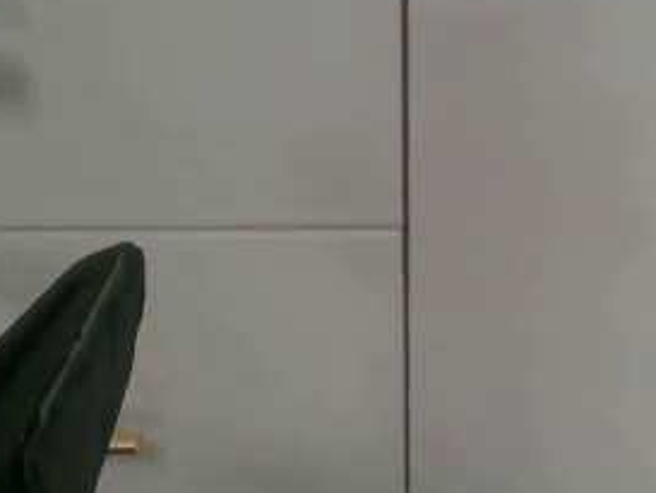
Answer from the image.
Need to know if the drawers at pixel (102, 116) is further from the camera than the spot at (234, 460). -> nope
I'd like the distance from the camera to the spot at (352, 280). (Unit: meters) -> 0.317 meters
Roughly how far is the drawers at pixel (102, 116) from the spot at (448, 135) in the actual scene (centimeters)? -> 11.6 centimeters
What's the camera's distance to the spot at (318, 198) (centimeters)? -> 28.9 centimeters
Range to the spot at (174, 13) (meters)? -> 0.242 meters
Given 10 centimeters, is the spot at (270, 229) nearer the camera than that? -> nope
